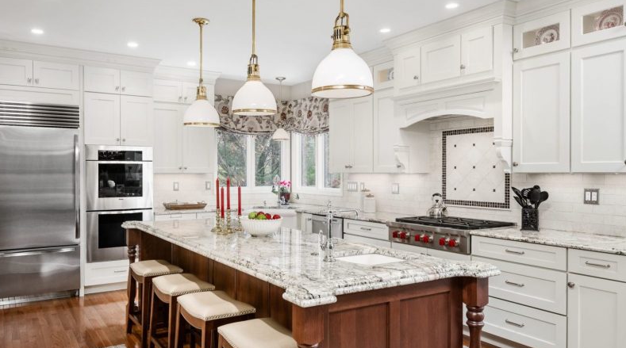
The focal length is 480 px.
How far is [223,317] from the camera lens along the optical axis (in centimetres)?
254

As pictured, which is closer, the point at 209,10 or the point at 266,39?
the point at 209,10

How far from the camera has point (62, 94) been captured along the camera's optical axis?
490cm

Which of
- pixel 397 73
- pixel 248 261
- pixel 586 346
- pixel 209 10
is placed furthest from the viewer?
pixel 397 73

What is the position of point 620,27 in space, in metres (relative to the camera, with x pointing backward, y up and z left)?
(-3.25, 0.96, -2.01)

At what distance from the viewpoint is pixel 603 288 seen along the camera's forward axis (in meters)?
3.07

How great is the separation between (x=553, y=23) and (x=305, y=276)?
2.87m

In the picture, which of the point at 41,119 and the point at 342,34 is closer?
the point at 342,34

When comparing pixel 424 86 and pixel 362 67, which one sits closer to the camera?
pixel 362 67

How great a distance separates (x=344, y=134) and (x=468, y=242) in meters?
2.16

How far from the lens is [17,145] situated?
4.55m

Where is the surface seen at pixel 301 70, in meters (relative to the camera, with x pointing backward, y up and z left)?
(-6.03, 1.30, 0.14)

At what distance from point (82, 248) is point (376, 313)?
395 centimetres

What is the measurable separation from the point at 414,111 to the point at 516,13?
1.18 meters

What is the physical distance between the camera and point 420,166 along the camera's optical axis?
489cm

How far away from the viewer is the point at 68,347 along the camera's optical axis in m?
3.60

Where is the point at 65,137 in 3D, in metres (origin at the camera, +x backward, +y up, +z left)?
(-4.81, 0.38, 2.56)

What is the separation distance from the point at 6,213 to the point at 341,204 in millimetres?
3720

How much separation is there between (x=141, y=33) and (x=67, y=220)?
2.08 metres

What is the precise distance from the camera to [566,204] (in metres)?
3.80

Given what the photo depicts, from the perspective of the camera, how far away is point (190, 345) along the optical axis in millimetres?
3611

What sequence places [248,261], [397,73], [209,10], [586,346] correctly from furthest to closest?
[397,73] > [209,10] > [586,346] > [248,261]

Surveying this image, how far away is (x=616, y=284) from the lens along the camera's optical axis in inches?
118
